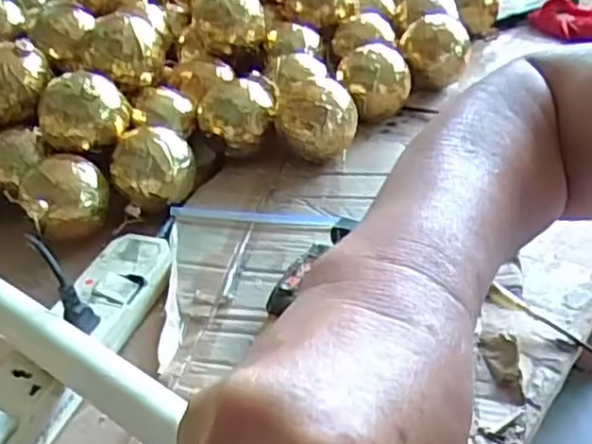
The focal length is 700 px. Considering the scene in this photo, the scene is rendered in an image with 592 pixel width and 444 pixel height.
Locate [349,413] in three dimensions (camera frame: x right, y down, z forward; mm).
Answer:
(12, 42, 154)

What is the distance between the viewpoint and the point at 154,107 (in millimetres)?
696

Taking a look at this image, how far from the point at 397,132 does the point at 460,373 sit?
55.7 centimetres

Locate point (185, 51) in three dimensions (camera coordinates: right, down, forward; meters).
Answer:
(-0.128, -0.197, 0.816)

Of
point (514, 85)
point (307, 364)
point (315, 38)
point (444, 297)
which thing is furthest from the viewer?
point (315, 38)

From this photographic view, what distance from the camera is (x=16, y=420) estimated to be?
0.437 metres

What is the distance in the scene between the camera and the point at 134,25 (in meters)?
0.677

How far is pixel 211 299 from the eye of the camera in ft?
1.772

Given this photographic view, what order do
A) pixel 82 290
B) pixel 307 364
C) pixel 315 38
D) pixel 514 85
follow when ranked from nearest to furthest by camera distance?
1. pixel 307 364
2. pixel 514 85
3. pixel 82 290
4. pixel 315 38

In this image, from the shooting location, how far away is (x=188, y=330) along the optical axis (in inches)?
20.49

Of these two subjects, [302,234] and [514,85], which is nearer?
[514,85]

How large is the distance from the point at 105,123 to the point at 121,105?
0.89 inches

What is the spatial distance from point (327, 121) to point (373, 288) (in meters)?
0.441

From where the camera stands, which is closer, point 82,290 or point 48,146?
point 82,290

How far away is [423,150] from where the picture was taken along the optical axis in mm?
288

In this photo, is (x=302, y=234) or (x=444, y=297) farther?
(x=302, y=234)

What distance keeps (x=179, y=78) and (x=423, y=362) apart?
60.5 cm

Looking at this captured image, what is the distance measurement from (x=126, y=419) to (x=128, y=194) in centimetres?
25.9

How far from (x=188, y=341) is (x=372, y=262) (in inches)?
12.56

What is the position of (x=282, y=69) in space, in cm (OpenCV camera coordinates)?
(-1.3, -15.2, 69.9)

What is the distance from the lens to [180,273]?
568 mm

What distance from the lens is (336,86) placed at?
659 mm

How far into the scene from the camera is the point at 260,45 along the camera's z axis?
2.558 ft
